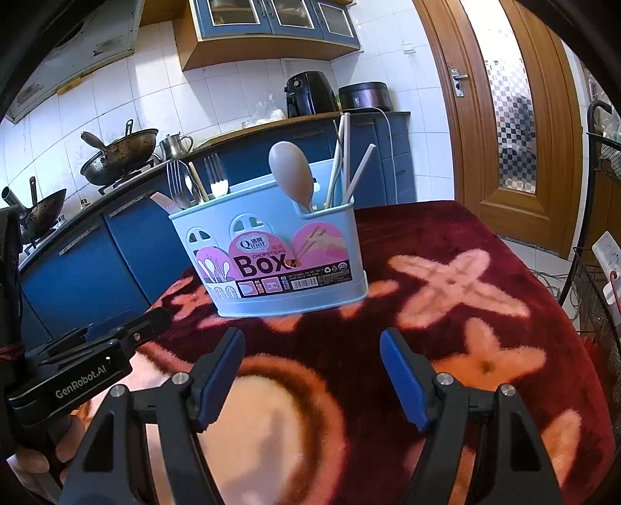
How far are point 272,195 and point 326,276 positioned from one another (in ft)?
0.317

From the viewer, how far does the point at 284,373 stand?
7.39 inches

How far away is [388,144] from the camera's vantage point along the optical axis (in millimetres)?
1199

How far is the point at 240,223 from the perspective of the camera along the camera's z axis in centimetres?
21.1

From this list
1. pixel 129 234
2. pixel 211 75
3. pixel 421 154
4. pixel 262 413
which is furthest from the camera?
pixel 421 154

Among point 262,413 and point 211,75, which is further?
point 211,75

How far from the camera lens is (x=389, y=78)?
114.2cm

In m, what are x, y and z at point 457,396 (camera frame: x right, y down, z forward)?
(0.049, 0.042, 0.061)

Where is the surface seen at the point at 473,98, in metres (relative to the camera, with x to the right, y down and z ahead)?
(0.937, -0.992, 0.866)

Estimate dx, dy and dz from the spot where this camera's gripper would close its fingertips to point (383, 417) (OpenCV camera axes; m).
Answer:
(0.047, 0.063, 0.004)

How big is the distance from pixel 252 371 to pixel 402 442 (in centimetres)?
13.8

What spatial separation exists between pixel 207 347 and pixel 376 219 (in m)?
0.352

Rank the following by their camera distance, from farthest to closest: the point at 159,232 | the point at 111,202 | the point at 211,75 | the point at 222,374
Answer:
the point at 211,75
the point at 159,232
the point at 111,202
the point at 222,374

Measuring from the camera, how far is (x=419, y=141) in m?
1.297

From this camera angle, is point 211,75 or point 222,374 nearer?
point 222,374

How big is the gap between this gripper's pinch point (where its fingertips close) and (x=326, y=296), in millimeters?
121

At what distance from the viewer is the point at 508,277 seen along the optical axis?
0.682 feet

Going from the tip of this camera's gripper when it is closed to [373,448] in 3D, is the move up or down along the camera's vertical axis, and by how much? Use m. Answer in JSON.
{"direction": "down", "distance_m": 0.077}

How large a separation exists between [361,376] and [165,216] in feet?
2.177

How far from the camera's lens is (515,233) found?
3.639 ft

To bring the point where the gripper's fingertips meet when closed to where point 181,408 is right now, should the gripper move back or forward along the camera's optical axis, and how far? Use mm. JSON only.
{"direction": "back", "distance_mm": 72}

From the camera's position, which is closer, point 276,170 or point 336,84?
point 276,170

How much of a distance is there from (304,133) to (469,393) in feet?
3.242

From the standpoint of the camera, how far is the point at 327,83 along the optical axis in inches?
40.81

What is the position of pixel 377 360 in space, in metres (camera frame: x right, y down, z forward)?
(0.053, 0.073, 0.177)

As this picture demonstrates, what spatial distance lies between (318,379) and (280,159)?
170 mm

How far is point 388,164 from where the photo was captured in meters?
1.239
